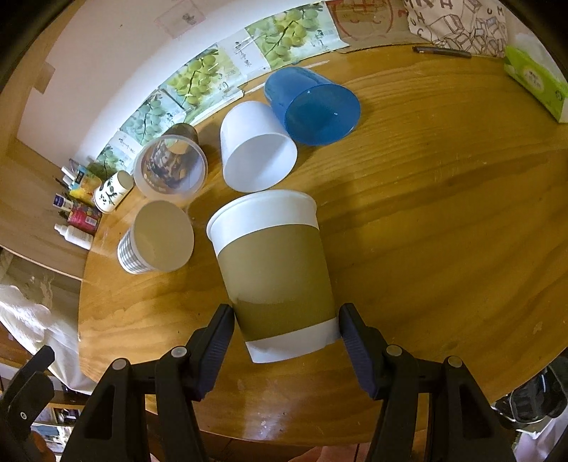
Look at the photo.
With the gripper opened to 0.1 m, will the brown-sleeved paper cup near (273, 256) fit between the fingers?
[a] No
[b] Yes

b

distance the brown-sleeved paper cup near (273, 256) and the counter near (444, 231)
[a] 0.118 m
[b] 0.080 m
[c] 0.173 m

a

